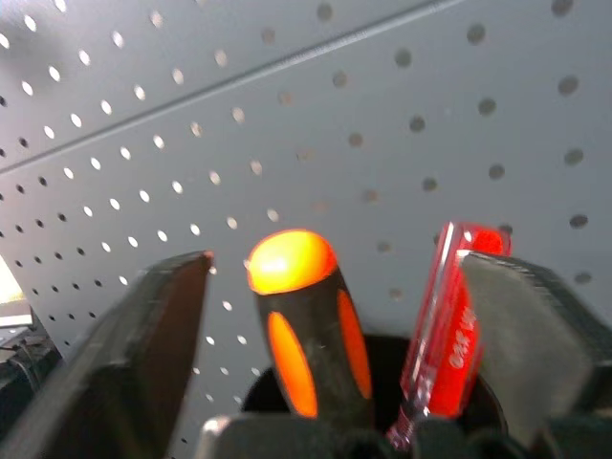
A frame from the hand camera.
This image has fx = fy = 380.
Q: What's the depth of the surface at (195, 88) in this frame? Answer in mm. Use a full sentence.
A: The surface at (195, 88) lies at roughly 177 mm from the camera.
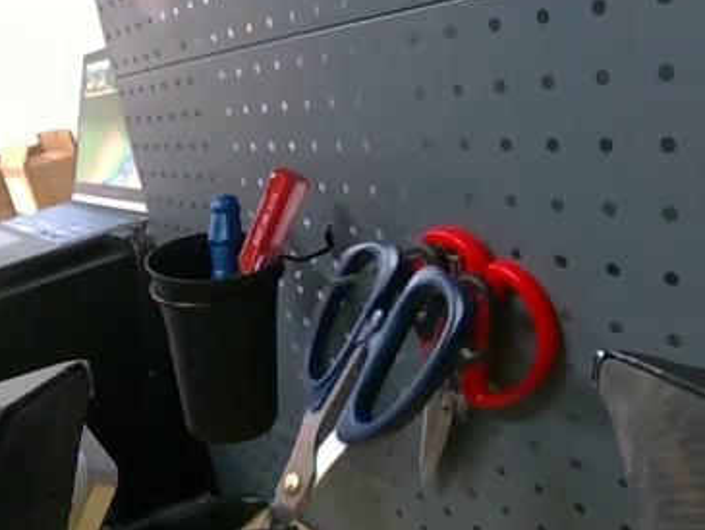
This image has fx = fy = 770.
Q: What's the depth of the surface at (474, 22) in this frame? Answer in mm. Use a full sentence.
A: The surface at (474, 22) lies at roughly 323 mm from the camera.
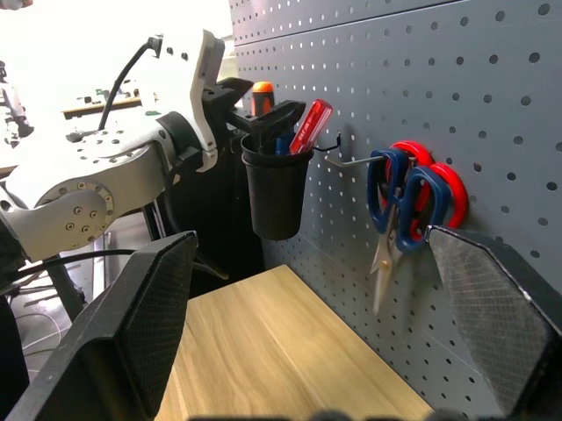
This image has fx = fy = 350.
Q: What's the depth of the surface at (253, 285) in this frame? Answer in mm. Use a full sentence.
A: The surface at (253, 285) lies at roughly 616 mm from the camera.
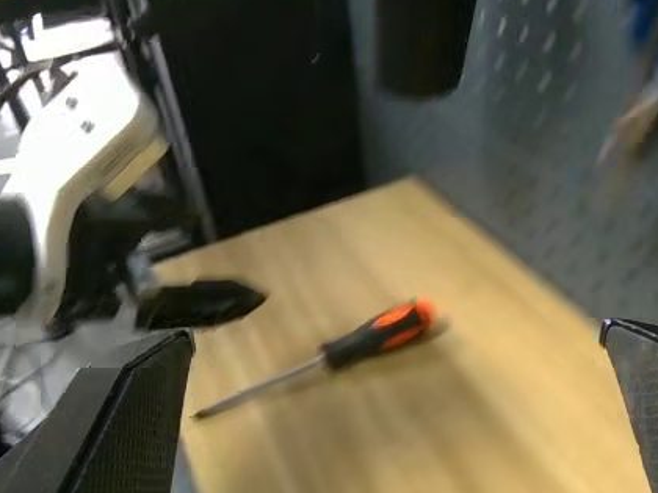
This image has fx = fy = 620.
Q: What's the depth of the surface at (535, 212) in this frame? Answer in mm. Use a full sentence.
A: The surface at (535, 212) lies at roughly 459 mm from the camera.
